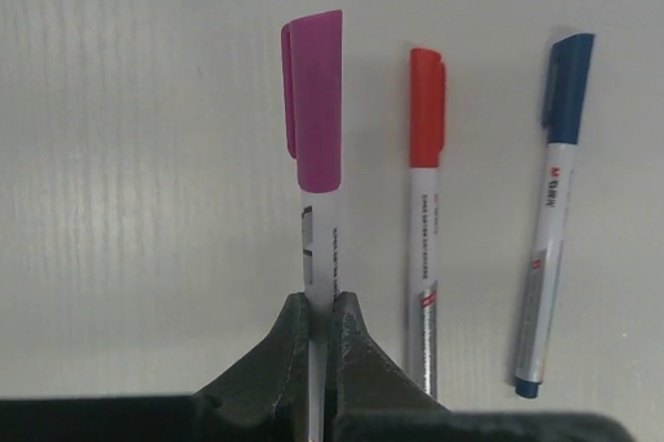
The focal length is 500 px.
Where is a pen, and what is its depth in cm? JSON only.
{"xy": [569, 66], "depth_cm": 18.4}
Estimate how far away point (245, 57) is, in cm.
17.3
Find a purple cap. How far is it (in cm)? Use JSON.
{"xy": [311, 40], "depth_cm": 10.6}
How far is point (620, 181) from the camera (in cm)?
20.1
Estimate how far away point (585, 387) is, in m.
0.207
